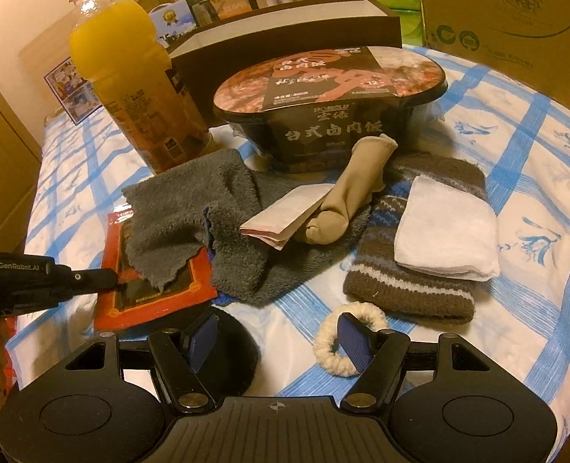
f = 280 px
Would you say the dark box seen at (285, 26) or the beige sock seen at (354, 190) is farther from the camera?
The dark box
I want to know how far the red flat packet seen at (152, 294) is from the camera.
221mm
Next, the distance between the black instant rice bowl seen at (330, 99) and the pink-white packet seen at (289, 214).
88mm
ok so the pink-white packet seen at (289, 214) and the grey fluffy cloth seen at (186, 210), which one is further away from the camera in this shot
The grey fluffy cloth
